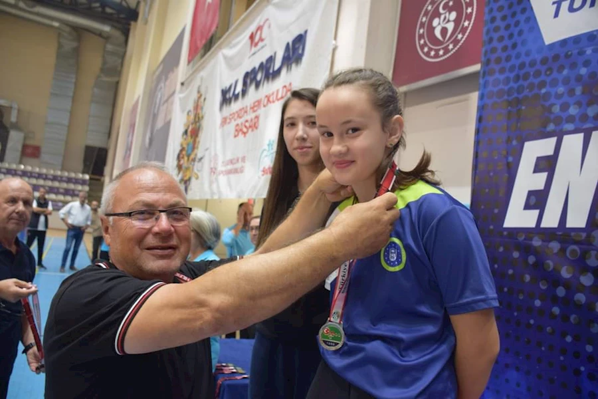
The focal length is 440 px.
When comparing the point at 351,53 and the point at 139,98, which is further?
the point at 139,98

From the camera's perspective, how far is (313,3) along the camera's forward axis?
350 centimetres

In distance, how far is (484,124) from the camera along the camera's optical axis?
1.60m

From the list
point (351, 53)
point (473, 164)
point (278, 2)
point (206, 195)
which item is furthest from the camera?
point (206, 195)

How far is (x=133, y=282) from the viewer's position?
1044mm

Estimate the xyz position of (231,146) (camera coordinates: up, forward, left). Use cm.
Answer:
(57, 479, 73)

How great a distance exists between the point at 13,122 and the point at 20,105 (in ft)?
3.33

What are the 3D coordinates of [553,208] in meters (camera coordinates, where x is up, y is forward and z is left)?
(-0.03, 1.34, -0.77)

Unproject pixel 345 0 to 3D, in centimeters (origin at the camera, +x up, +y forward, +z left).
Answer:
(139, 310, -33)

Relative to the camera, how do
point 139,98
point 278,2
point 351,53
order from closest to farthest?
1. point 351,53
2. point 278,2
3. point 139,98

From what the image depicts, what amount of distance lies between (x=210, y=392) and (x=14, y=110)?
22.2 m

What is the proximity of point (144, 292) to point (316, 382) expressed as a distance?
46 cm

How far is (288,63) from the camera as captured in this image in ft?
12.1

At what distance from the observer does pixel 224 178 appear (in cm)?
482

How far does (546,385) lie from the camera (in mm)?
1313

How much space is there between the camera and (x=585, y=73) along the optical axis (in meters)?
1.29

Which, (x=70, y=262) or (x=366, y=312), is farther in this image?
(x=70, y=262)

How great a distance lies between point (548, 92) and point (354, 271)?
2.86 ft

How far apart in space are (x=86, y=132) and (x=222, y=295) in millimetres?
22881

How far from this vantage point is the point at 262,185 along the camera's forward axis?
3.73 meters

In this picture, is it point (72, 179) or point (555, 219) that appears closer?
point (555, 219)

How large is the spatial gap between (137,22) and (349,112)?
19.1 metres

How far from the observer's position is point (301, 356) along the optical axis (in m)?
1.54
